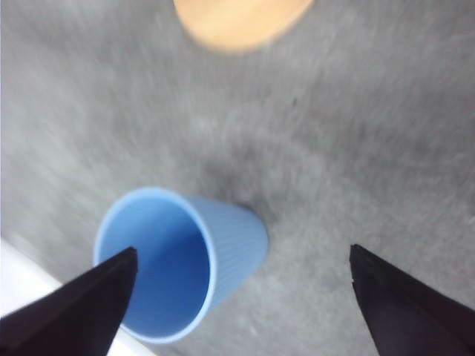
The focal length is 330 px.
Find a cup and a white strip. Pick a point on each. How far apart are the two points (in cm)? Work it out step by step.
Cup: at (179, 260), depth ≈ 25.8 cm
White strip: at (22, 294), depth ≈ 39.5 cm
Gap across the image ≈ 22.2 cm
Depth gap = 39.5 - 25.8 = 13.7 cm
Distance = √(gap across the image² + depth gap²) = √(22.2² + 13.7²) = 26.1 cm
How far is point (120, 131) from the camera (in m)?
0.346
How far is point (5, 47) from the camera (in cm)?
44.9
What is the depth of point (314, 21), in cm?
26.4
